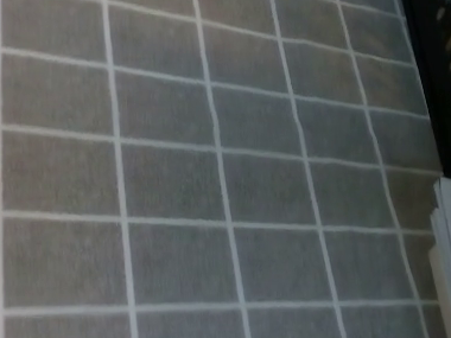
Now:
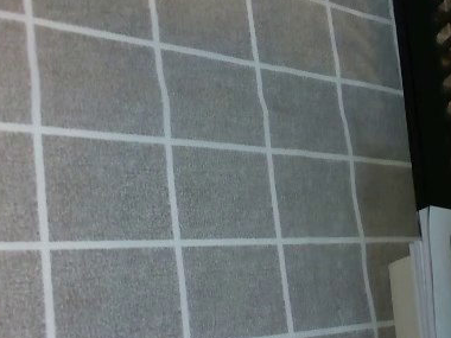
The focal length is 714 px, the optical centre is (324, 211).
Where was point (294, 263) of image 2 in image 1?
[335, 246]
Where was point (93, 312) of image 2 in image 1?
[161, 271]
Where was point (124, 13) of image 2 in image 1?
[180, 62]
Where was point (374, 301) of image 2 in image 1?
[414, 280]
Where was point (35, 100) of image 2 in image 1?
[113, 120]
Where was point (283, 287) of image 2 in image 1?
[325, 264]
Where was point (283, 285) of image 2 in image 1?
[325, 262]
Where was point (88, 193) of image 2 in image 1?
[155, 185]
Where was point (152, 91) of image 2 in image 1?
[205, 115]
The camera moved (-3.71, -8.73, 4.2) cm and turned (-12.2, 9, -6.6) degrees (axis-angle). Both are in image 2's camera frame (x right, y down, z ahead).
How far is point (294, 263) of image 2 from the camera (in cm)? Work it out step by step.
Match in image 1: (335, 246)
Lens distortion: small
With the camera's turn undone = (335, 246) rotated by (12.2, -9, 6.6) degrees = (226, 87)
Parallax in y = 87 − 263 = -176 px
Pixels from centre = 87 − 211 = -124 px
Depth = (focal length × move down − pixels from centre × move ahead) ÷ parallax = (714 × (-8.73) − (-124) × 4.2) ÷ (-176) = (-6233.22 − (-520.8)) ÷ (-176) = -5712.42 ÷ (-176) = 32.5 cm
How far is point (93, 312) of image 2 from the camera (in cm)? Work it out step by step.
Match in image 1: (161, 271)
Lens distortion: small
With the camera's turn undone = (161, 271) rotated by (12.2, -9, 6.6) degrees = (38, 90)
Parallax in y = 90 − 312 = -222 px
Pixels from centre = 90 − 211 = -121 px
Depth = (focal length × move down − pixels from centre × move ahead) ÷ parallax = (714 × (-8.73) − (-121) × 4.2) ÷ (-222) = (-6233.22 − (-508.2)) ÷ (-222) = -5725.02 ÷ (-222) = 25.8 cm
